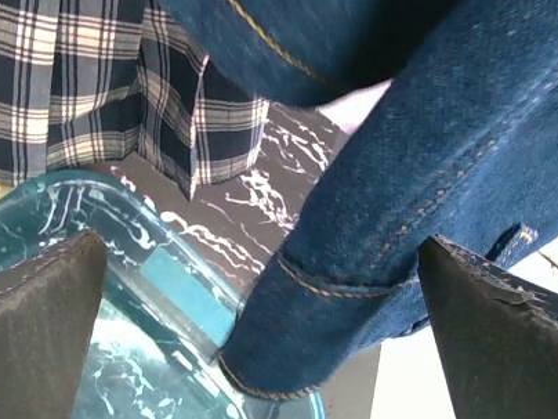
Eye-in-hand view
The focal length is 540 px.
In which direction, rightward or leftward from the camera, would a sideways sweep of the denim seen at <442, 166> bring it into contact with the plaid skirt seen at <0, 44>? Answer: leftward
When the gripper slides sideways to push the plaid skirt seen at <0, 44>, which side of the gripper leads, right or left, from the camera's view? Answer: left
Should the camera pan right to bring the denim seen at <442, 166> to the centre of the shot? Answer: yes
